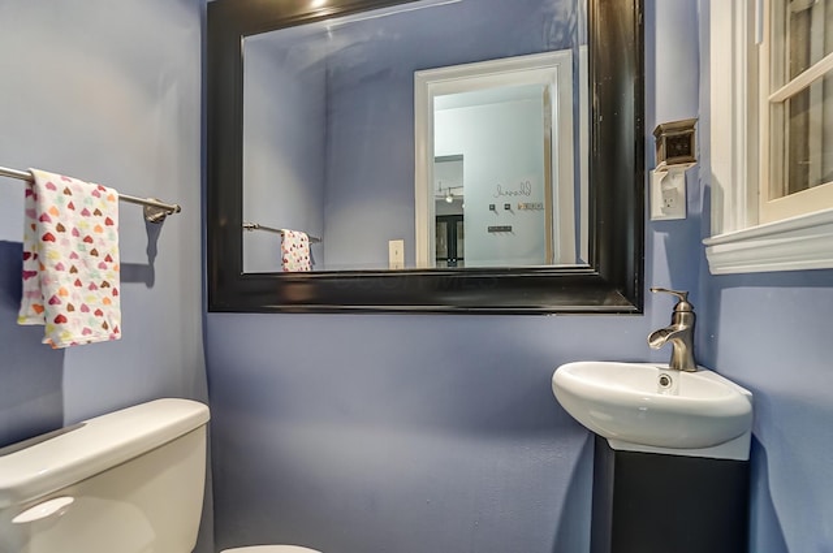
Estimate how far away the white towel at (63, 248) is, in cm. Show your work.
Endpoints: (61, 174), (60, 348)
Real size ~ 35.3 cm
Apparent size = sqrt((61 - 60)**2 + (348 - 174)**2) = 174 px
Focal length ~ 400 px
Distance = focal length * real size / apparent size = 400 * 35.3 / 174 = 81.1 cm
